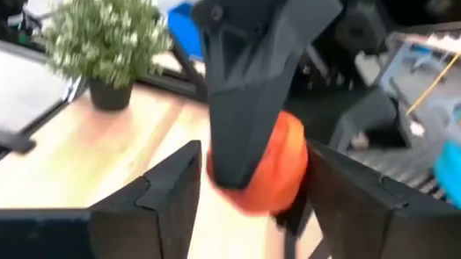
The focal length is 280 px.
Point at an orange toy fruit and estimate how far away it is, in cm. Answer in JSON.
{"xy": [267, 197], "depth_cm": 9.1}
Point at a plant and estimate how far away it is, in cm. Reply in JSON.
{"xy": [105, 35], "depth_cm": 39.0}
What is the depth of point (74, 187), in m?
0.374
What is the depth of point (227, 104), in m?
0.101
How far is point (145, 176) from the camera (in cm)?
7.3
